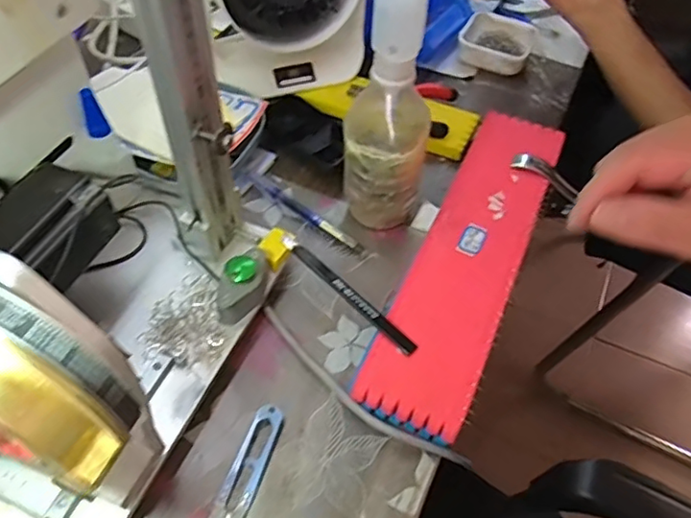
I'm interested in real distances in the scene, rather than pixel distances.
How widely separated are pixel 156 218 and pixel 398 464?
0.929ft

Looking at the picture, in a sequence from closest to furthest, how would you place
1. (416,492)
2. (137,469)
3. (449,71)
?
(137,469) < (416,492) < (449,71)

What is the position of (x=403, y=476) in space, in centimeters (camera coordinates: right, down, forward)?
(4.0, 14.9, 40.3)

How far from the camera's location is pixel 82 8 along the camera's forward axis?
0.38 meters

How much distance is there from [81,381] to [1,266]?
5.7 centimetres

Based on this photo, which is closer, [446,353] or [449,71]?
[446,353]

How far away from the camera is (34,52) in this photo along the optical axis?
348 millimetres

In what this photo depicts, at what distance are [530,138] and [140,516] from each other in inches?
18.41

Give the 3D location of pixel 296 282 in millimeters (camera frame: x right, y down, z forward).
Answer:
(-42, 20, 494)

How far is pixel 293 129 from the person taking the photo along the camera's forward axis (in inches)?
23.45

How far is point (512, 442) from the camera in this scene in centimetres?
104.6

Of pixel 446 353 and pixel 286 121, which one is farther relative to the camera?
pixel 286 121

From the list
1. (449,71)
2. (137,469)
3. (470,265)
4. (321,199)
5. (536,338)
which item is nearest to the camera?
(137,469)

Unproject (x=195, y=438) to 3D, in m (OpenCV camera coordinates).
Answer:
(-0.105, 0.125, 0.409)

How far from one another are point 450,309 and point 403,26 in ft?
0.69

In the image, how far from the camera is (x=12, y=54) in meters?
0.33

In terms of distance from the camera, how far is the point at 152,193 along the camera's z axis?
509 millimetres

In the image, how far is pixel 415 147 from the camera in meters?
0.46

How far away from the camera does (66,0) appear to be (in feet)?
1.19

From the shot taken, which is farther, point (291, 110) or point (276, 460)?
point (291, 110)

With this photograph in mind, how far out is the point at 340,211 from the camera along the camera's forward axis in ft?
1.78

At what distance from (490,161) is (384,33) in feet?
0.69

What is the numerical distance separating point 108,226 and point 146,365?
10.1 centimetres
